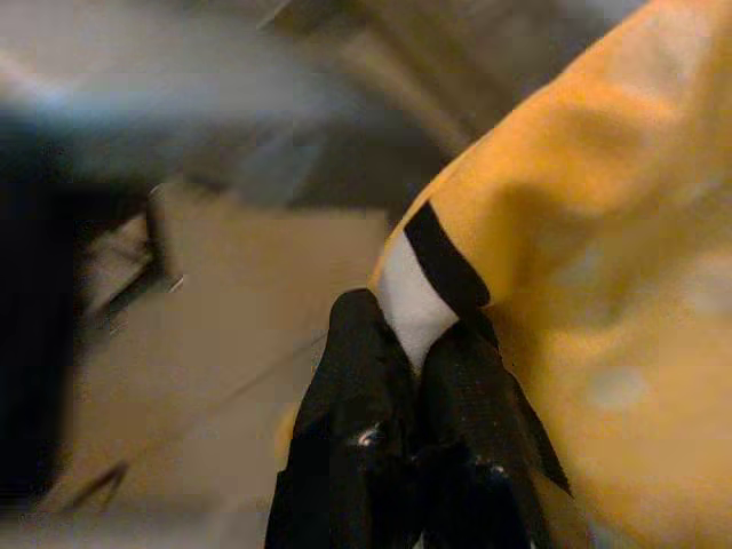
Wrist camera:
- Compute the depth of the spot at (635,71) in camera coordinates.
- That's 6.3cm.
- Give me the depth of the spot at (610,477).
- It's roughly 8.8cm from the lens.
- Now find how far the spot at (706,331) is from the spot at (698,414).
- Around 1.6cm, point to point.
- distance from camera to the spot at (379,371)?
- Close to 6.6cm.
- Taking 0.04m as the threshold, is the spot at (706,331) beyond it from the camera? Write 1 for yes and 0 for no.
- 1
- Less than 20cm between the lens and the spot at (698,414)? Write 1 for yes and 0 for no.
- 1
